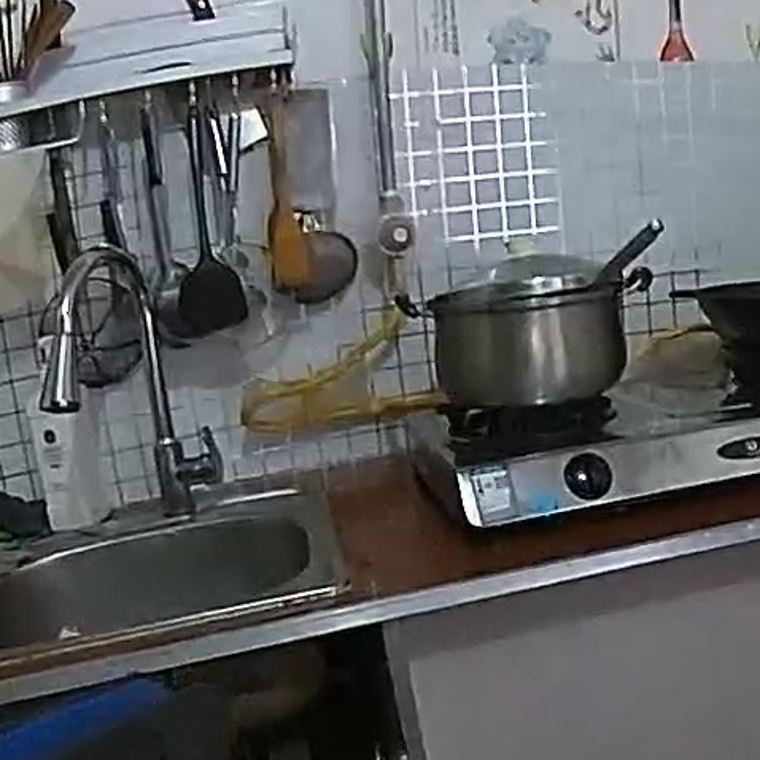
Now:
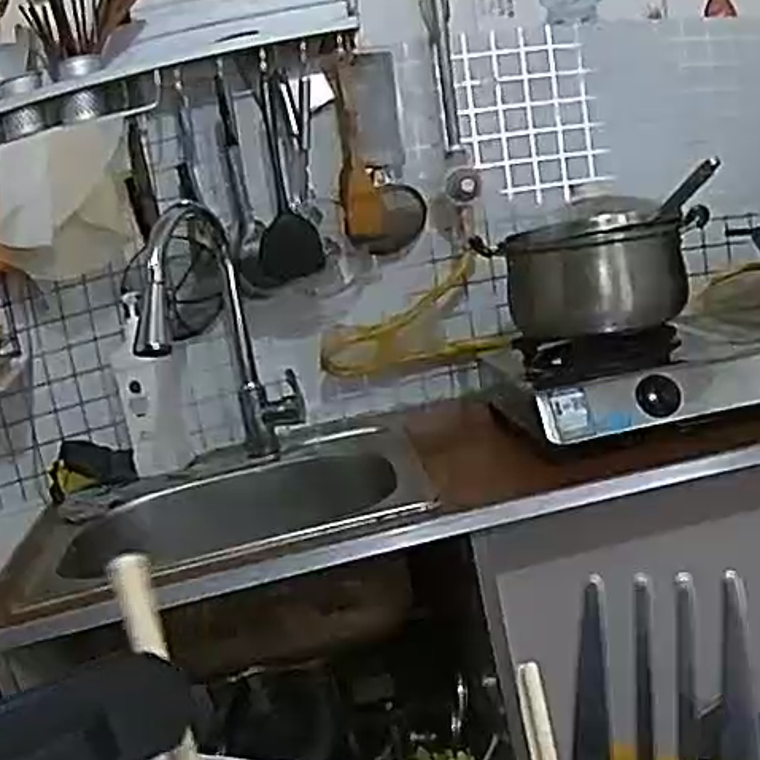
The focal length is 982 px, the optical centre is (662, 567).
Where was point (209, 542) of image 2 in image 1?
[113, 617]
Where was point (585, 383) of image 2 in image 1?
[511, 460]
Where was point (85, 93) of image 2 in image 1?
[8, 121]
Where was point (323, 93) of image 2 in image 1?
[255, 130]
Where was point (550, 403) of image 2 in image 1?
[473, 481]
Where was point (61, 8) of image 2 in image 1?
out of view
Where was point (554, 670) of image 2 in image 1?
out of view
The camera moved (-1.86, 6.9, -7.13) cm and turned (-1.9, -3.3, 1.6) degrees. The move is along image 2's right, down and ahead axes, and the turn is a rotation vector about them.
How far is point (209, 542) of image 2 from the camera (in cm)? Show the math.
Same point in image 1: (113, 617)
Lens distortion: too large to triangulate
Depth by eye ≈ 107.7 cm
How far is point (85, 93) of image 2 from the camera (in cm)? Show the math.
Same point in image 1: (8, 121)
Lens distortion: too large to triangulate
Depth by eye ≈ 113.3 cm
